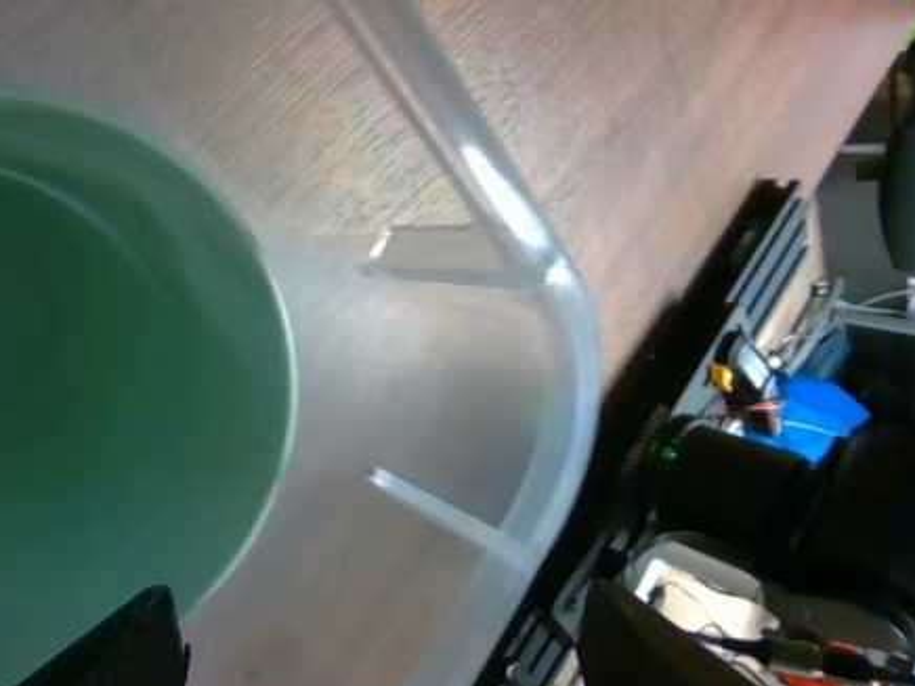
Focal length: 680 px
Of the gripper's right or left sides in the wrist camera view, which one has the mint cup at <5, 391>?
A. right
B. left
B.
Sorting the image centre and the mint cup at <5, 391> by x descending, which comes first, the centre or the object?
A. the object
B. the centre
B.
